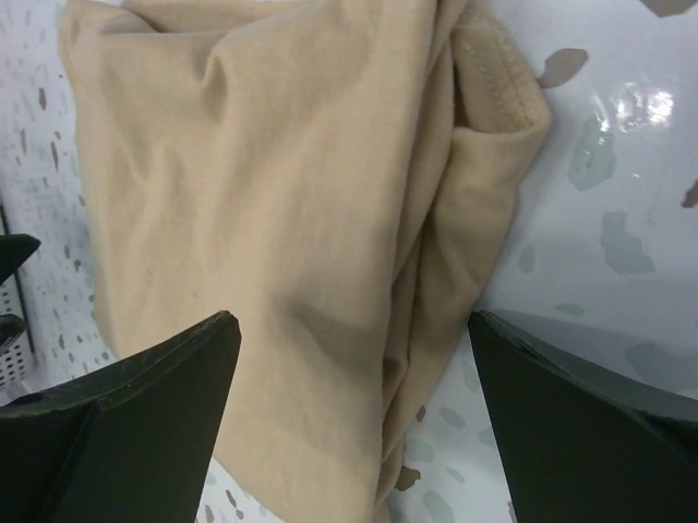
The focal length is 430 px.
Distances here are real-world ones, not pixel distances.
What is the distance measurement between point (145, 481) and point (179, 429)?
16mm

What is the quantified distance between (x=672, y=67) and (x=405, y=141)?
0.218 ft

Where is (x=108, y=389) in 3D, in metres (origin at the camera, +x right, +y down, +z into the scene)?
(-0.046, 0.023, 0.079)

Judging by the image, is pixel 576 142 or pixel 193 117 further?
pixel 193 117

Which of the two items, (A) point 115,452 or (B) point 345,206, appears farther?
(B) point 345,206

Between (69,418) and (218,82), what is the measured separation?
131 millimetres

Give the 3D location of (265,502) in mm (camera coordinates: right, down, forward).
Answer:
(-43, 109, 198)

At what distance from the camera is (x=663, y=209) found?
0.365ft

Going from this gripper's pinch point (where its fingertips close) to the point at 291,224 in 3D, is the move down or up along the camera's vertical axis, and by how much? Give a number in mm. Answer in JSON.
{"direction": "up", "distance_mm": 33}

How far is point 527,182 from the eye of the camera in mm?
131

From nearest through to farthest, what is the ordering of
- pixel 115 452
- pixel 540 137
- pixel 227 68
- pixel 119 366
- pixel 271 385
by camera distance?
pixel 115 452
pixel 119 366
pixel 540 137
pixel 227 68
pixel 271 385

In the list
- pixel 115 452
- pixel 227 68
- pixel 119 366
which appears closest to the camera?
pixel 115 452

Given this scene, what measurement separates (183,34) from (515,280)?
0.154 m

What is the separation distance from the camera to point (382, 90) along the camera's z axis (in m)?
0.119

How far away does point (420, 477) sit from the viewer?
0.190m

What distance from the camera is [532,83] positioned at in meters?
0.117

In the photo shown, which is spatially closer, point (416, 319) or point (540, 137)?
point (540, 137)

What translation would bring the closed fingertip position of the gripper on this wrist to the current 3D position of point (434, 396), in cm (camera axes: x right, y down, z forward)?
(3.3, 3.4, 2.4)

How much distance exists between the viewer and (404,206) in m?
0.129

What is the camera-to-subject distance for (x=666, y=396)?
76 millimetres

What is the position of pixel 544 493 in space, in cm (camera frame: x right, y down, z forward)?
(4.1, 4.9, 9.3)

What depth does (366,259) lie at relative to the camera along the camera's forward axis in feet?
0.439

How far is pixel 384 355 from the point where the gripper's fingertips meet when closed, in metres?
0.018

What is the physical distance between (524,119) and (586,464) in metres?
0.088

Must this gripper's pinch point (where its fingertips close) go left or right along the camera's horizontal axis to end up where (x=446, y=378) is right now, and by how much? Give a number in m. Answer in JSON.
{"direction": "right", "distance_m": 0.036}

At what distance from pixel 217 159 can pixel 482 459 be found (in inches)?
6.27

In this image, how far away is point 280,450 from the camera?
0.597ft
